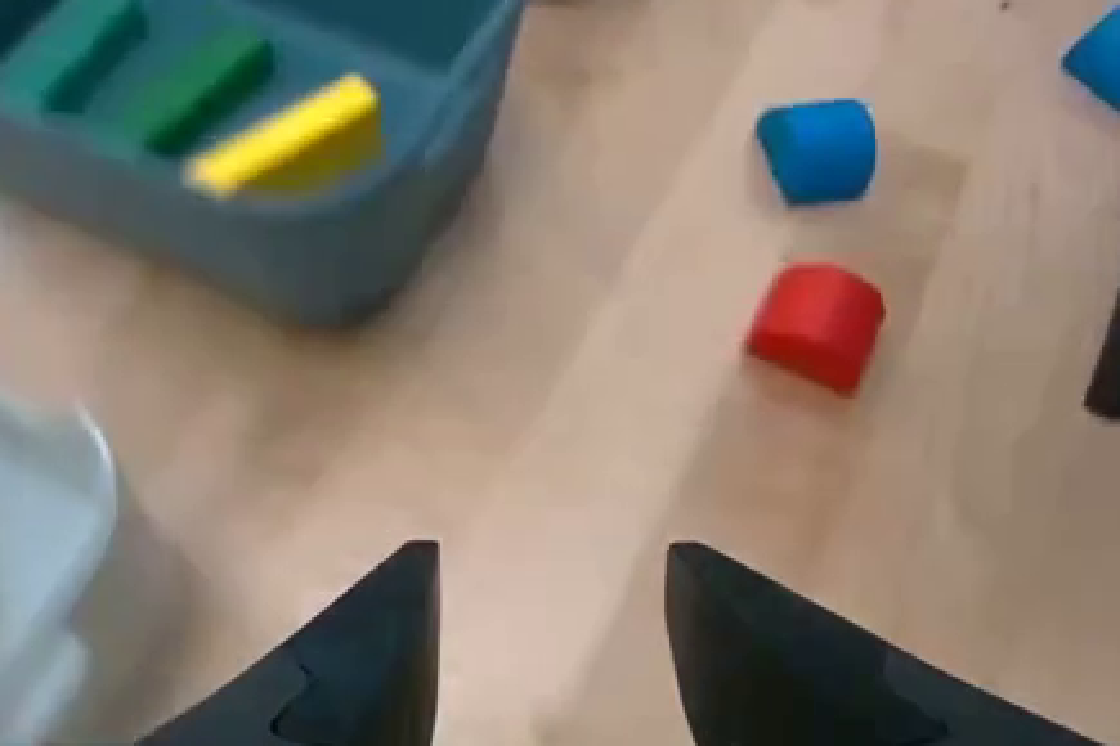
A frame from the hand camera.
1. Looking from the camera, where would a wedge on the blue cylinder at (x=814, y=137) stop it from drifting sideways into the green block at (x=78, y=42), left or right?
Left
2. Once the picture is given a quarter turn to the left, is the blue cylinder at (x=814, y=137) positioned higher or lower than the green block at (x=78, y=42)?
Higher
